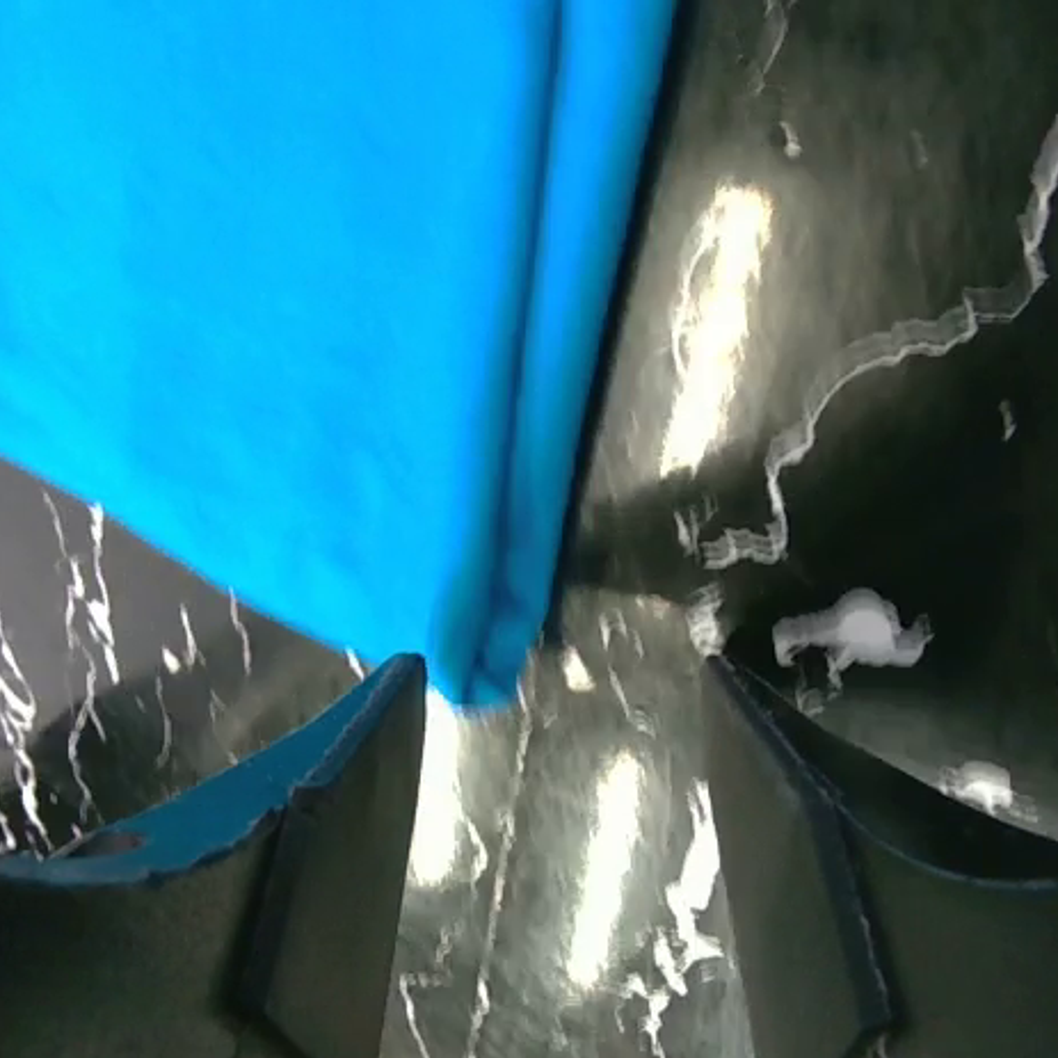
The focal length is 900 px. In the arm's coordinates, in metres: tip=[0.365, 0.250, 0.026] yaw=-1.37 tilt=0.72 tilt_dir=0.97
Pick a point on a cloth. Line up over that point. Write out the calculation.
Cloth: at (254, 268)
Where the gripper would land: (608, 637)
Error right in the picture ≈ -0.066 m
Error up in the picture ≈ 0.063 m
Picture right, in the arm's axes = (cos(yaw), sin(yaw)) = (cos(-1.37), sin(-1.37)) = (0.199, -0.980)
Picture up, in the arm's axes = (-sin(yaw), cos(yaw)) = (0.980, 0.199)
Move = error right * picture right + error up * picture up = -0.066 * (0.199, -0.980) + 0.063 * (0.980, 0.199) = (0.049, 0.077) m
Target = tip + move = (0.365, 0.250) + (0.049, 0.077) = (0.414, 0.327) m
Distance to move = sqrt(0.049^2 + 0.077^2) = 0.091 m
Already lined up (within 0.02 m)? 0.091 >= 0.02, so no
